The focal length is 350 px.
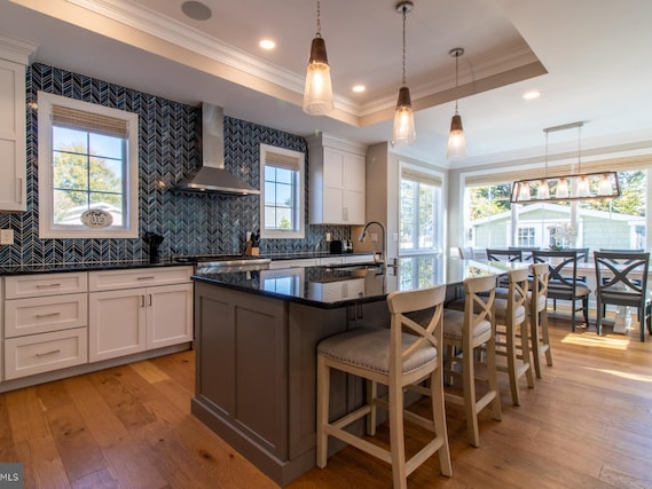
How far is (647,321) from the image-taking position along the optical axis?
4.12m

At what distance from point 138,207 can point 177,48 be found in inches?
58.5

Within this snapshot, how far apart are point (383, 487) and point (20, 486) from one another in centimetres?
156

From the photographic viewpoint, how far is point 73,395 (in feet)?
7.88

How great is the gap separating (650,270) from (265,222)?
4433 mm

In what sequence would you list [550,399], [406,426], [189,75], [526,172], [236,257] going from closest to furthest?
[406,426], [550,399], [189,75], [236,257], [526,172]

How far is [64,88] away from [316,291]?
3008 mm

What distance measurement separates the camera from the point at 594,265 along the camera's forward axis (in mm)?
4481

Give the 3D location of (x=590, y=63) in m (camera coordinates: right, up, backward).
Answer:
(2.17, 1.49, -3.02)

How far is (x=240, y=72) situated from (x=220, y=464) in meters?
3.08

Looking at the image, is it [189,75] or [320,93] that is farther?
[189,75]

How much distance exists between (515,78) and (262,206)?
2.98 metres

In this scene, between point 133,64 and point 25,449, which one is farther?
point 133,64

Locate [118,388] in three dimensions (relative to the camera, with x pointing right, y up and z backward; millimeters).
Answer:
(-1518, -1054, -2522)

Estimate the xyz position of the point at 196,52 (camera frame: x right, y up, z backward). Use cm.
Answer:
(-108, 161, -291)

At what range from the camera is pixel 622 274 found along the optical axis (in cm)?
398

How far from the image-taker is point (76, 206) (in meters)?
3.08

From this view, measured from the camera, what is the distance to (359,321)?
1968mm

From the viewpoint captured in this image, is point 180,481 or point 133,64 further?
point 133,64

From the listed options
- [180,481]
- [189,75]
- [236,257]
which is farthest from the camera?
[236,257]

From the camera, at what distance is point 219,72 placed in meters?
3.07

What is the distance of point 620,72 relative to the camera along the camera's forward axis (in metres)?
3.20

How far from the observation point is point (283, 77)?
3554 millimetres
